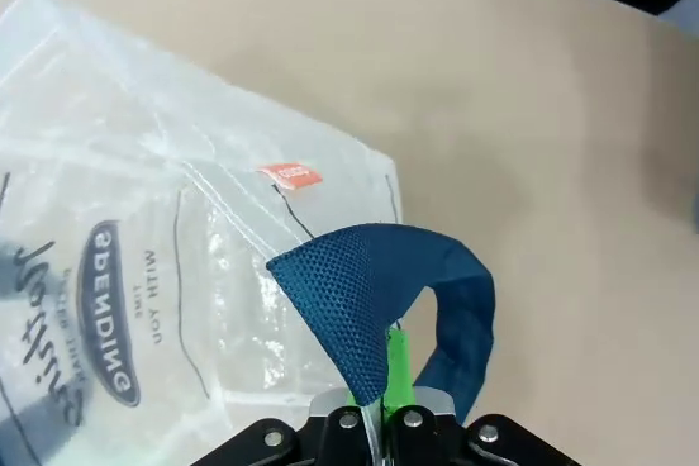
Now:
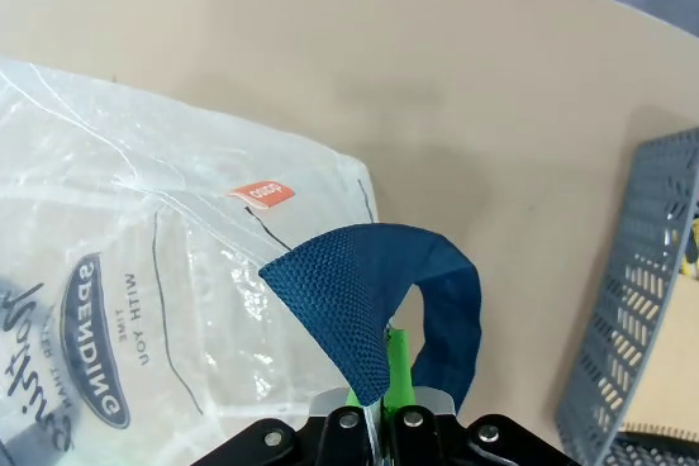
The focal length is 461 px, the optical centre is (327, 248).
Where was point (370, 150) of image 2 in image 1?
[401, 144]
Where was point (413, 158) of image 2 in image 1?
[442, 155]
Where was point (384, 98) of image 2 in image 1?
[413, 96]
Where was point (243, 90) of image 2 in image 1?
[275, 90]
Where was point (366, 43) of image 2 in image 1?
[394, 43]
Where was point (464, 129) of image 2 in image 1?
[492, 126]
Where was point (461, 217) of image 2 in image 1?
[490, 212]
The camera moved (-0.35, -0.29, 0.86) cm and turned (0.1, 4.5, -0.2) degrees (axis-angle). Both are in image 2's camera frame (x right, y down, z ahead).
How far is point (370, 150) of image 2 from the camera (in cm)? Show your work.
In image 1: (401, 144)
Lens distortion: small
With the camera's turn undone = (401, 144) rotated by (-0.1, -4.5, 0.2) degrees = (365, 146)
Disparity in x = 365 - 370 = -5 px, too small to triangulate
Depth by eye ≈ 39.6 cm
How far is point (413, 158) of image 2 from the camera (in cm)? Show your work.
In image 1: (442, 155)
Lens distortion: small
With the camera's turn undone = (442, 155) rotated by (-0.1, -4.5, 0.2) degrees = (404, 158)
Disparity in x = 404 - 413 = -9 px, too small to triangulate
Depth by eye ≈ 38.7 cm
